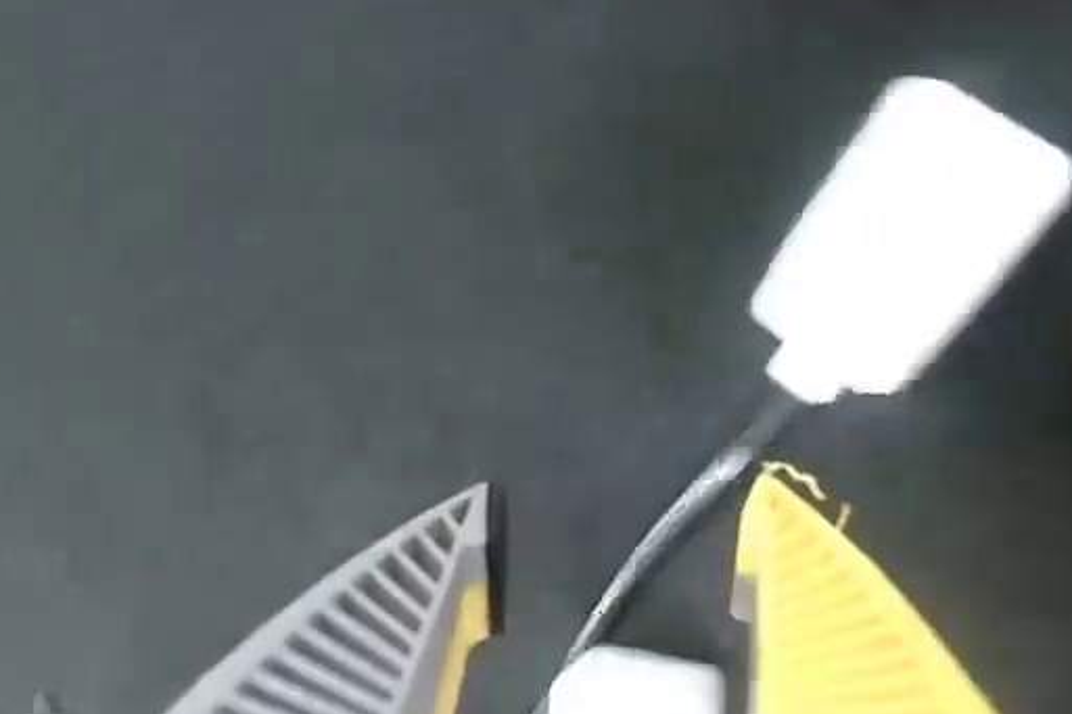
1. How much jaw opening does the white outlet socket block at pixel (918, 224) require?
Just about 3.9 cm.
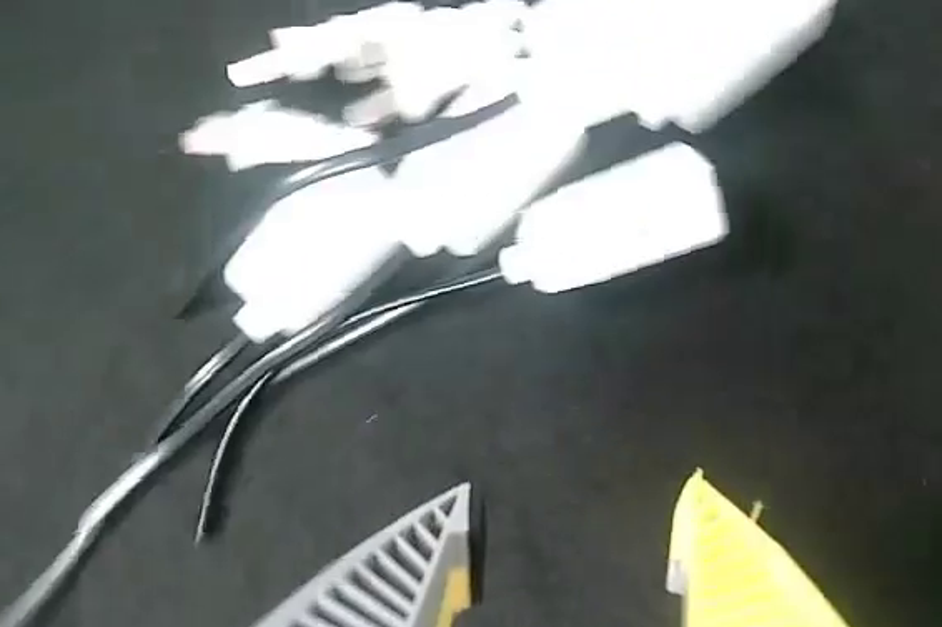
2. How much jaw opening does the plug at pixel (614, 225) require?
Just about 2.7 cm.
